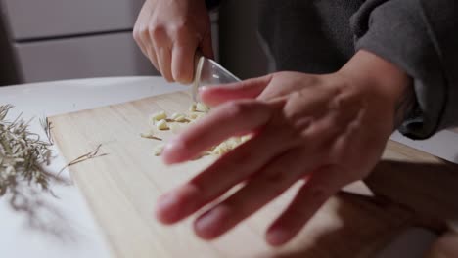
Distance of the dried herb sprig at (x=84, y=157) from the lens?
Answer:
~535 mm
